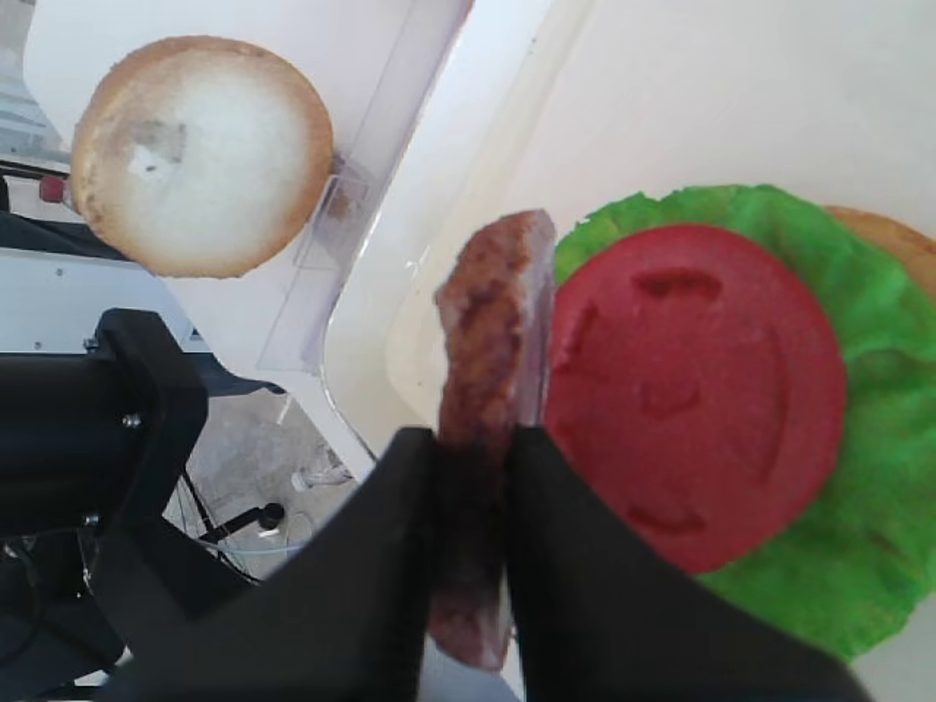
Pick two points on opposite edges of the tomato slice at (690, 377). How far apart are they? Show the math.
Real size: about 7.9 cm
Opposite edges: (584, 264), (808, 503)
Size in pixels = sqrt((808 - 584)^2 + (503 - 264)^2) = 328 px
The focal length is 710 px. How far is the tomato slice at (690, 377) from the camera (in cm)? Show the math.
Distance = focal length * real size / size in pixels = 710 * 7.9 / 328 = 17.1 cm
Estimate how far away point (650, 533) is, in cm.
17.4
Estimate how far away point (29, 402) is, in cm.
38.0
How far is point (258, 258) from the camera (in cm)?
31.0
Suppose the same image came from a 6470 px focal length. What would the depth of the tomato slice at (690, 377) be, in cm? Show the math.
Distance = focal length * real size / size in pixels = 6470 * 7.9 / 328 = 155.8 cm
